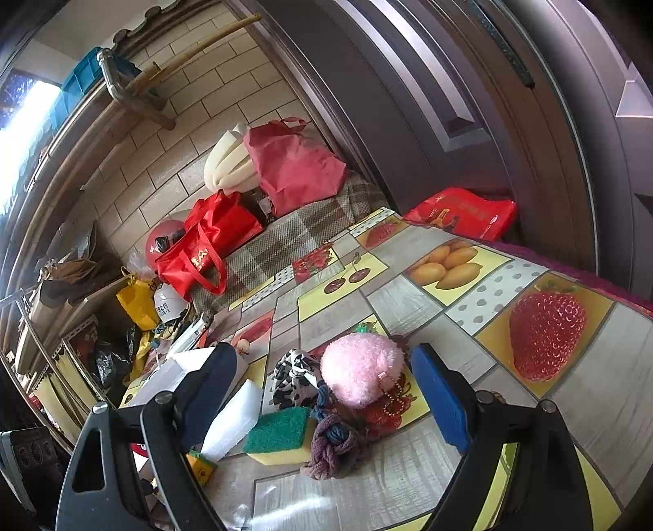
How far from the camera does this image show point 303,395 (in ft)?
0.692

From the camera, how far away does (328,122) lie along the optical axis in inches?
30.40

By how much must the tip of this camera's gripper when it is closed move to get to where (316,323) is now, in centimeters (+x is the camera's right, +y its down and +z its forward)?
(-1.2, 2.9, 22.0)

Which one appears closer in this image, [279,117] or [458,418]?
[458,418]

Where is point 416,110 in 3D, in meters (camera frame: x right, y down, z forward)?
(0.274, -0.494, 0.596)

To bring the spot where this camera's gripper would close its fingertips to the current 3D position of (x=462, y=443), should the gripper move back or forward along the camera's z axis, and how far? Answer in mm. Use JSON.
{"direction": "back", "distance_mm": 74}

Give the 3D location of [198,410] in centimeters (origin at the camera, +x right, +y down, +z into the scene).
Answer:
(-4.3, 4.6, 7.0)

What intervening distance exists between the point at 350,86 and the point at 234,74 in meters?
0.676

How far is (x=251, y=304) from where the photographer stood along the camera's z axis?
1.905ft

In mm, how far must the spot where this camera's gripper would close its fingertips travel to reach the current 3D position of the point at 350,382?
57

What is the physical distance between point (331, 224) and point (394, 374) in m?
0.612

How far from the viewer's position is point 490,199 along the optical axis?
53.7cm

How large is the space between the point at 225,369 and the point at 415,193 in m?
0.796

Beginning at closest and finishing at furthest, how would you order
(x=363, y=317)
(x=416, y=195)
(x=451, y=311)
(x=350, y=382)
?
(x=350, y=382)
(x=451, y=311)
(x=363, y=317)
(x=416, y=195)

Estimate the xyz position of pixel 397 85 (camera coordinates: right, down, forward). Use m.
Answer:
(0.224, -0.579, 0.581)

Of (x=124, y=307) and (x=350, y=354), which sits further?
(x=124, y=307)

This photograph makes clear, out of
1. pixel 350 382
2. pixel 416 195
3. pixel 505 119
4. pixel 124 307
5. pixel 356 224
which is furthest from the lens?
pixel 124 307

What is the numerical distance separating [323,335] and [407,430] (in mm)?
183

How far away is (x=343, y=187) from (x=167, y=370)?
0.659 meters

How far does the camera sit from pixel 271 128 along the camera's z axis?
0.748m

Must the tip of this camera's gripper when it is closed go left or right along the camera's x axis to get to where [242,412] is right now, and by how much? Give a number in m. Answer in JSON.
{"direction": "left", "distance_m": 0.069}

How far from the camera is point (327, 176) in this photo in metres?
0.685

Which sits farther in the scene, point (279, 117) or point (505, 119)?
point (279, 117)

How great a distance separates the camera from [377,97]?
0.647 metres

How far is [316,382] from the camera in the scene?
0.658 feet

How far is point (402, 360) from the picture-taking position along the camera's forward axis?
0.174 m

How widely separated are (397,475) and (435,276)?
216 mm
